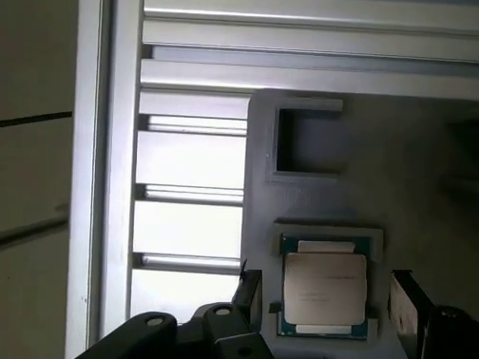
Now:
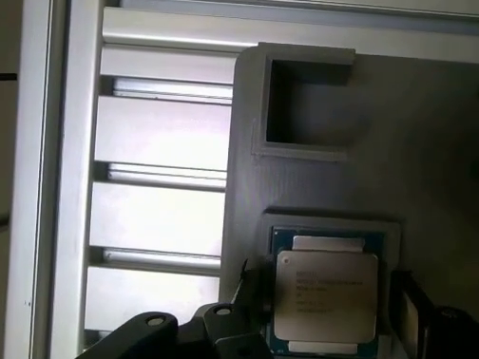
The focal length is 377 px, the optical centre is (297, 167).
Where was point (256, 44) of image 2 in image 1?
[265, 86]
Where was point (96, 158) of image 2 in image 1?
[137, 181]
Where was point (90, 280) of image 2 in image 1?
[134, 280]
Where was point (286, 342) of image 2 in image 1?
[294, 325]
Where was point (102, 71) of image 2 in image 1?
[140, 111]
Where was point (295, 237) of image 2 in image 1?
[299, 242]
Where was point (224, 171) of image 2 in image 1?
[241, 189]
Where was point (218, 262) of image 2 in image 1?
[237, 263]
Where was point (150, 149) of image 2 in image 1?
[181, 173]
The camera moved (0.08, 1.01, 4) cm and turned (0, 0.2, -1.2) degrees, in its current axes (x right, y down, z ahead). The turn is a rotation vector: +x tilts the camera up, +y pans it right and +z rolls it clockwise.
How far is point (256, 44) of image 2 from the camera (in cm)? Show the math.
Same point in image 1: (265, 86)
Lens distortion: small
Corrected for the turn = (265, 86) rotated by (0, -0.2, 1.2) degrees = (265, 85)
Shift in y = 85 - 44 = 41 px
Pixels from centre = 85 - 167 = -82 px
Depth = (focal length * move down - pixels from centre * move ahead) / shift = (377 * 1.01 - (-82) * 4) / 41 = (380.77 - (-328)) / 41 = 708.77 / 41 = 17.3 cm
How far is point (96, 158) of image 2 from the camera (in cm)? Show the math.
Same point in image 1: (137, 181)
Lens distortion: small
Corrected for the turn = (137, 181) rotated by (0, -0.2, 1.2) degrees = (135, 178)
Shift in x = 135 - 96 = 39 px
Pixels from centre = 135 - 297 = -162 px
Depth = (focal length * move right - pixels from centre * move ahead) / shift = (377 * 0.08 - (-162) * 4) / 39 = (30.16 - (-648)) / 39 = 678.16 / 39 = 17.4 cm
